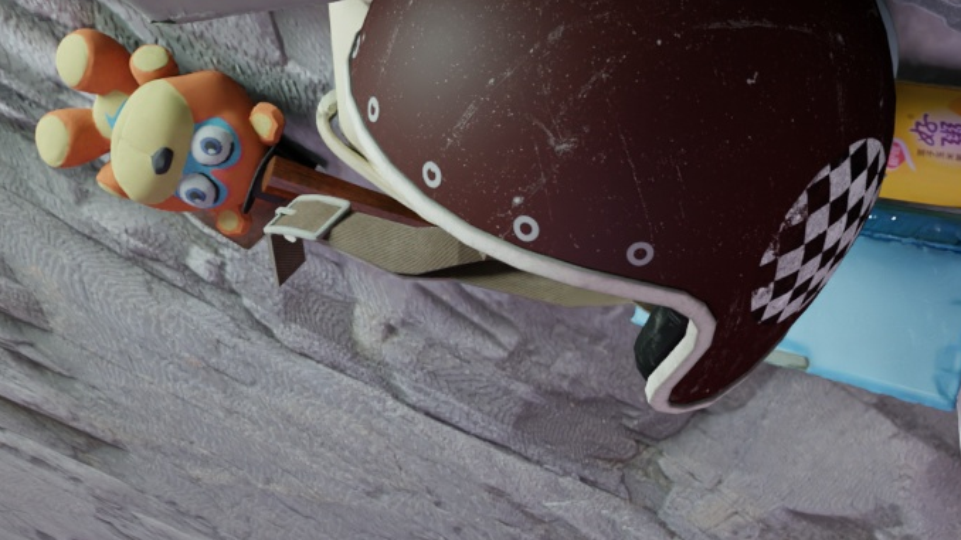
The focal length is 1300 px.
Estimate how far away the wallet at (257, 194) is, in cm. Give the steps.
Opposite edges: (216, 233), (317, 154)
True span: about 9.5 cm
Span in pixels = sqrt((317 - 216)^2 + (233 - 154)^2) = 128 px
Depth = focal length * true span / span in pixels = 1300 * 9.5 / 128 = 96.5 cm
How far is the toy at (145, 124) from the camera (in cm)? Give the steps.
Opposite edges: (57, 52), (282, 140)
True span: about 16.2 cm
Span in pixels = sqrt((282 - 57)^2 + (140 - 52)^2) = 242 px
Depth = focal length * true span / span in pixels = 1300 * 16.2 / 242 = 87.0 cm
